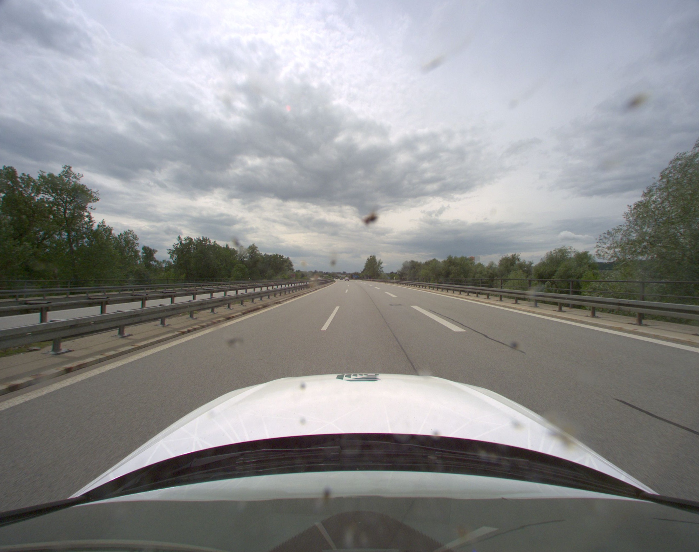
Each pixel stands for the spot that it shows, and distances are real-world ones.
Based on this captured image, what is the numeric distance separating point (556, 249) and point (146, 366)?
6530cm

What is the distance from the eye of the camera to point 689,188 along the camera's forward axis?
925 cm

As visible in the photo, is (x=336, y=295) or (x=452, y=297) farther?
(x=336, y=295)

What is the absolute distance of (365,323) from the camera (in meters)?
8.60

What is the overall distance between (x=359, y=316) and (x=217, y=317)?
5.27 meters

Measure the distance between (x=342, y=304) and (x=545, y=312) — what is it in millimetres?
9270

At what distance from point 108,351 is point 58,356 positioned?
674mm

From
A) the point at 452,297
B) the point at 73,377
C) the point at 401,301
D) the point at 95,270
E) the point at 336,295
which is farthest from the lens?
the point at 95,270

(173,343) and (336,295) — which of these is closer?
(173,343)

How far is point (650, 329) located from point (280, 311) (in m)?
12.2

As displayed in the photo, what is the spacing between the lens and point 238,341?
21.0 feet

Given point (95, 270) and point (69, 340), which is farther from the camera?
point (95, 270)

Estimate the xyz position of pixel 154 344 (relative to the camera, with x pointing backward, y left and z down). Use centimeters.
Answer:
(-619, 473, 164)

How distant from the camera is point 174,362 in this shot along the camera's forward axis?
4.85 metres

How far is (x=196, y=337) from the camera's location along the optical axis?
23.1ft

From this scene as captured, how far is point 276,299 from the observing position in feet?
56.3

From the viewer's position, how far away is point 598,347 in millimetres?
5077

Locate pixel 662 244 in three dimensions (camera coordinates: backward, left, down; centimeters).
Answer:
(-817, -964, -93)

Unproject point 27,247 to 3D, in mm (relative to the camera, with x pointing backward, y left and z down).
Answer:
(-32976, 41161, -3303)

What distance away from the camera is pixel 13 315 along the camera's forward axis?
18.2 feet

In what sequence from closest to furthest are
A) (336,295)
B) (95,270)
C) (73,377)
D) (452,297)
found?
(73,377), (452,297), (336,295), (95,270)

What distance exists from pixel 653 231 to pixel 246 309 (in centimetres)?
1571

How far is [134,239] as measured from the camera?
6160 cm
